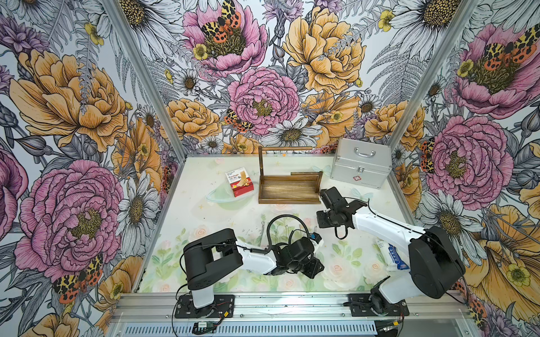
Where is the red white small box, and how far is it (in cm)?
(241, 184), 105.7 cm
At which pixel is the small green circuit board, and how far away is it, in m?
(200, 324), 0.727 m
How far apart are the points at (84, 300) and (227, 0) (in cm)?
105.3
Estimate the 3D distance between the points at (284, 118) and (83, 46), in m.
0.767
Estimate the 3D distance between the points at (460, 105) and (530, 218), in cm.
42.2
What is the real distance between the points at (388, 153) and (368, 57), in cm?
43.6
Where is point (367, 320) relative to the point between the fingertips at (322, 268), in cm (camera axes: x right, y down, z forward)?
13.5, 13.8, -8.7
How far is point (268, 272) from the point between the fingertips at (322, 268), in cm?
28.5
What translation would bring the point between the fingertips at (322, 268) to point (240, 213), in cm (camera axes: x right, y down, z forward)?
-34.5, -17.4, 19.7
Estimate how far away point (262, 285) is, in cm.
80.8
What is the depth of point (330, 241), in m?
0.925
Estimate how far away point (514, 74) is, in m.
0.601
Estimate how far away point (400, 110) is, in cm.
106.0
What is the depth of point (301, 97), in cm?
100.5
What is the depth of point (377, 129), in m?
1.150
